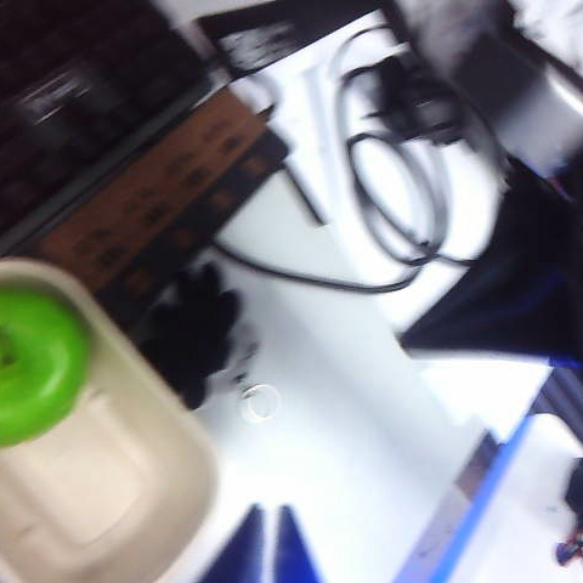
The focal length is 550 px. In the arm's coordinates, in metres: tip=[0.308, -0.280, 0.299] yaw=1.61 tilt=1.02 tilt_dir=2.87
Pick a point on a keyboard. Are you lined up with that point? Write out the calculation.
Keyboard: pixel (49, 90)
Going straight down, the gripper lands at: (90, 535)
Offset right in the image ≈ -0.077 m
Offset up in the image ≈ 0.247 m
Image right, in the arm's axes = (cos(yaw), sin(yaw)) = (cos(1.61), sin(1.61)) = (-0.039, 0.999)
Image up, in the arm's axes = (-sin(yaw), cos(yaw)) = (-0.999, -0.039)
Move = offset right · image right + offset up · image up = -0.077 · (-0.039, 0.999) + 0.247 · (-0.999, -0.039) = (-0.244, -0.087) m
Goal = tip + move = (0.308, -0.280) + (-0.244, -0.087) = (0.064, -0.367) m
Length of the move = √((-0.244)² + (-0.087)²) = 0.259 m
Lined up (within 0.02 m)? 0.259 ≥ 0.02, so no
